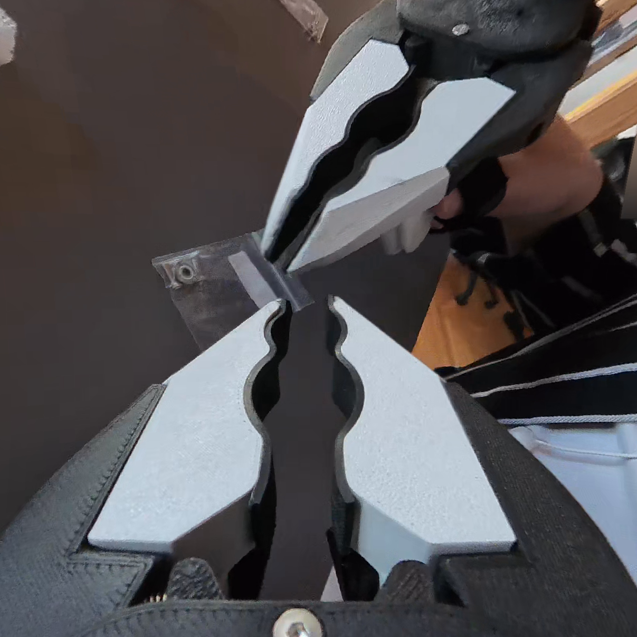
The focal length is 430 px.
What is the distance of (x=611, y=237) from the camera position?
0.823 feet

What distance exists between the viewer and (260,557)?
0.458 feet

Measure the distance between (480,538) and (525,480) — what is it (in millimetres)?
15

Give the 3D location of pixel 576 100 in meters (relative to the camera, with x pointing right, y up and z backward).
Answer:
(3.013, 2.535, -5.206)

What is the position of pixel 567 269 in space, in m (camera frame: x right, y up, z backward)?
(0.149, 0.028, -0.261)

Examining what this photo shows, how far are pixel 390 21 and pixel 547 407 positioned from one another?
183 mm

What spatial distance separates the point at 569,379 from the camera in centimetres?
20.8

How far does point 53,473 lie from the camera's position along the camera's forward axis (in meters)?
0.110

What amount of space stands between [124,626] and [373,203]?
130 mm

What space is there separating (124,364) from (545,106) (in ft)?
0.539

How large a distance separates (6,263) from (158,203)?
2.27 inches

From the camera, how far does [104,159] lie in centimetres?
15.4

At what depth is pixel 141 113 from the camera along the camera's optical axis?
0.566ft

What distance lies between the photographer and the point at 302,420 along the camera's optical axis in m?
0.174

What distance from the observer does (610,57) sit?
15.490 feet

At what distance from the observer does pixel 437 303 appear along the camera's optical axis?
251.3cm

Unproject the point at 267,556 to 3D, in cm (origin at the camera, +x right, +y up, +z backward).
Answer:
(-1.8, -8.2, -14.2)
